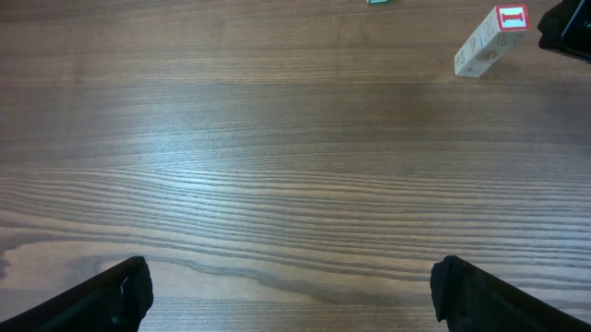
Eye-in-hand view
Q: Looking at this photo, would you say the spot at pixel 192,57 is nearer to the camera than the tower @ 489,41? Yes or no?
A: No.
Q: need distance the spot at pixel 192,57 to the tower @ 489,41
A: ~36.3 centimetres.
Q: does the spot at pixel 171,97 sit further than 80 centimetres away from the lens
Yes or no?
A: No.
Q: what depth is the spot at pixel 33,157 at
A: ~40.2 centimetres.
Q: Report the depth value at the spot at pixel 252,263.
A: ~35.1 centimetres.
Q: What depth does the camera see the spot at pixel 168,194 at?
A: ~37.6 centimetres.
